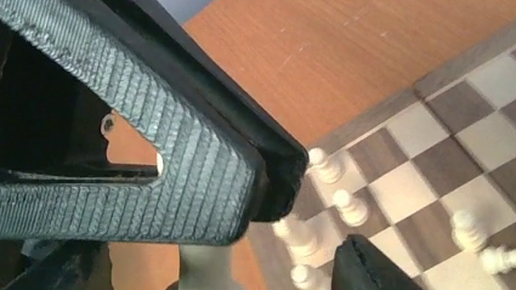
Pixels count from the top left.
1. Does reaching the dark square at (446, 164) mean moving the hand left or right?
Should be right.
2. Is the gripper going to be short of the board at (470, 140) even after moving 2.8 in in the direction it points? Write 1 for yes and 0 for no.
1
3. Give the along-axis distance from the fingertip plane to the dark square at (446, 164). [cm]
15.6 cm along the approach axis.
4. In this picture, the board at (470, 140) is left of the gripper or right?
For the board at (470, 140), it's right.
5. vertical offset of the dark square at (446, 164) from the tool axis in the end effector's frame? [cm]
Shift 9.4 cm down.
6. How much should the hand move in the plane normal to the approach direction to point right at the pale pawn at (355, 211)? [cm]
The gripper should go 7.6 cm to the right and 12.1 cm down.
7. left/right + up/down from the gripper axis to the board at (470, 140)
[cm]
The in-plane displacement from the gripper axis to the board at (470, 140) amounts to 14.2 cm to the right and 8.2 cm down.
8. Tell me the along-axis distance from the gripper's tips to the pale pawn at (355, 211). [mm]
Looks like 145 mm.
